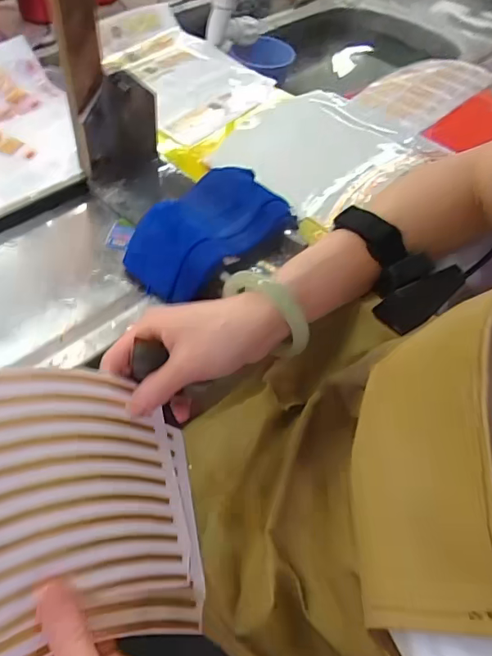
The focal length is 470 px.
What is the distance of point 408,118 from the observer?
69.4 centimetres

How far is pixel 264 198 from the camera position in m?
0.493

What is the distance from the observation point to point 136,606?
0.307 metres

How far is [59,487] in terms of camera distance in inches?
10.91

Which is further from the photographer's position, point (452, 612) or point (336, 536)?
point (336, 536)

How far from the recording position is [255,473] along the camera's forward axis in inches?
18.70

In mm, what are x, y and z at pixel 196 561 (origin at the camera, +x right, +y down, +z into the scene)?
(-40, 174, 357)

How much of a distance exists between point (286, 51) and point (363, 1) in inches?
13.68

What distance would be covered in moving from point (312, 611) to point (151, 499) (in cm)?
16.7

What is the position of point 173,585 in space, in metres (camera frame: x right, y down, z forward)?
(-0.053, 0.181, 0.334)

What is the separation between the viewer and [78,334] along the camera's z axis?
0.418 meters

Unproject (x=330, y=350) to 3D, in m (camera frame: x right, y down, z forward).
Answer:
(0.092, 0.025, 0.558)

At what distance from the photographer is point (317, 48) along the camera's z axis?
0.917 metres

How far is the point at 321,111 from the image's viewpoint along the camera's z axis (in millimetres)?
659

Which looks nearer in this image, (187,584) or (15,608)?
(15,608)

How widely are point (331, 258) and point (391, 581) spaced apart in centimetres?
20.9

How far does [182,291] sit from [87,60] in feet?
0.812

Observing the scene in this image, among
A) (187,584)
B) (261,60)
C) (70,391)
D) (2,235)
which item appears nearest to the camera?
(70,391)

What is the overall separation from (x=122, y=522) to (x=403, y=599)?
0.573 ft

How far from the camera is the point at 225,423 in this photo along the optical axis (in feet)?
1.601

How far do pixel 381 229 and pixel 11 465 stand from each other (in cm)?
30.0

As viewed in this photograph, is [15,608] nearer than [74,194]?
Yes

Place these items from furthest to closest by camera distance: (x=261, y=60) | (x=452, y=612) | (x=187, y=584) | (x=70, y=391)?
1. (x=261, y=60)
2. (x=187, y=584)
3. (x=70, y=391)
4. (x=452, y=612)
